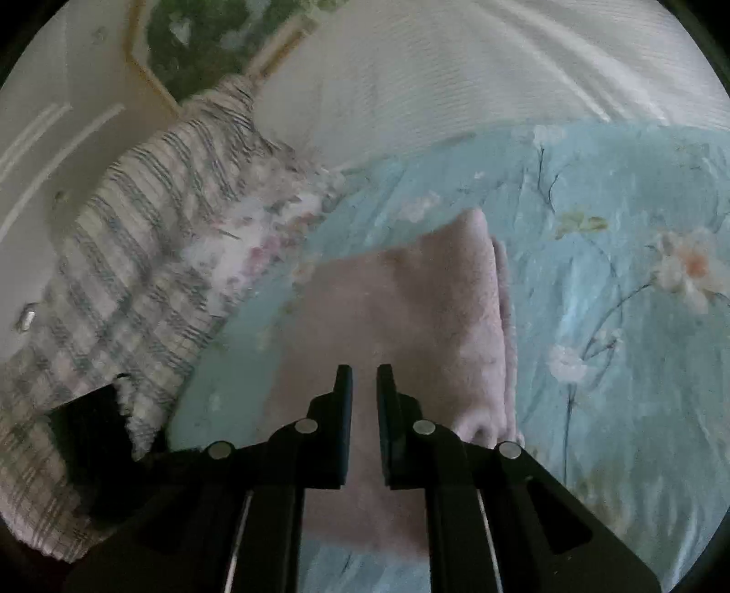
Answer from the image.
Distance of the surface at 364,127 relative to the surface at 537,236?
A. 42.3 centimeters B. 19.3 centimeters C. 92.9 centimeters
A.

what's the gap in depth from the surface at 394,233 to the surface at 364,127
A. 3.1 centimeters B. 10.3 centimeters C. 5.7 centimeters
B.

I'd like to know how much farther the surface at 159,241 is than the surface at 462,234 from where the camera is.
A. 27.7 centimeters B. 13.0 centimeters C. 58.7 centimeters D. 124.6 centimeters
A.

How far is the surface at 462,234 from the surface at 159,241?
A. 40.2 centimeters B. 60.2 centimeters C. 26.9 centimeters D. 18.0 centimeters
B.

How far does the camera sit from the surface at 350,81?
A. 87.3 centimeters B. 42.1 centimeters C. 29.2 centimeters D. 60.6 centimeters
B.

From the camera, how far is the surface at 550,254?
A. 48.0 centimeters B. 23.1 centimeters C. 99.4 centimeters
B.

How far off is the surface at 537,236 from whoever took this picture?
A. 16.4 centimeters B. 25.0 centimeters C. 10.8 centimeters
B.

